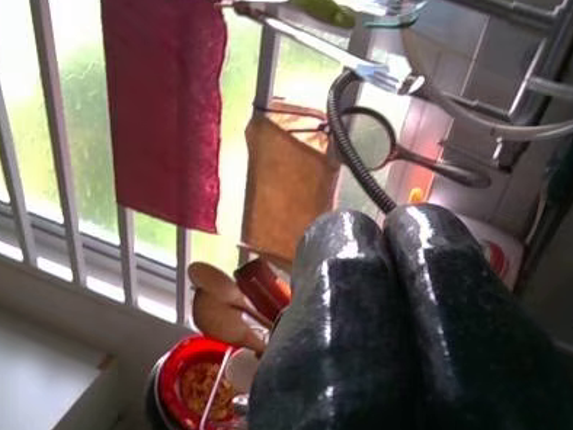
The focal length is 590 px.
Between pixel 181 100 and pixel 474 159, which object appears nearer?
pixel 474 159

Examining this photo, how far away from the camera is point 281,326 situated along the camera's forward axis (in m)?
0.07

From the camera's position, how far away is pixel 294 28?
0.62 m

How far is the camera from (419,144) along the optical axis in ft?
2.28

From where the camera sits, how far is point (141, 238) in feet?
3.85

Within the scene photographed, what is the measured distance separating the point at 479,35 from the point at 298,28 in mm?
182

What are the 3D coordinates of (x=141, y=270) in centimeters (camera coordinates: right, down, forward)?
(-28.3, 11.2, 120.1)

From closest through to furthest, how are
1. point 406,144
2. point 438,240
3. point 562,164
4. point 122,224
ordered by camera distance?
point 438,240 < point 562,164 < point 406,144 < point 122,224

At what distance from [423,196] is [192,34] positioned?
1.129 feet

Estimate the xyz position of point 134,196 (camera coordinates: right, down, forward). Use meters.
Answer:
(-0.239, -0.028, 0.974)

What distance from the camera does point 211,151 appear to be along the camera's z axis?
852 millimetres

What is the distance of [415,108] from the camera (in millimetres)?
659

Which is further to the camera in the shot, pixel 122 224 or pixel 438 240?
pixel 122 224

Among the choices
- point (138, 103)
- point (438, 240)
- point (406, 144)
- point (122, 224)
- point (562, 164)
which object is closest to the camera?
point (438, 240)

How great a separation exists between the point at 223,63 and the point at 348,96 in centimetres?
18.8

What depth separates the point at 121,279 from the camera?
1.24 meters

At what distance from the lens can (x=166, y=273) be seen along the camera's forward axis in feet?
3.96

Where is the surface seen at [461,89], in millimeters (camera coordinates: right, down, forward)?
(173, -124, 573)

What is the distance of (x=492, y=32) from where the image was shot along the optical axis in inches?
20.71

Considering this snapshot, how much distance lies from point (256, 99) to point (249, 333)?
0.37m

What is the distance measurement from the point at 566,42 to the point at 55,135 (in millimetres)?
811

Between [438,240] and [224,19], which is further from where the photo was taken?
[224,19]

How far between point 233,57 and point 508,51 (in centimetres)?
37.4
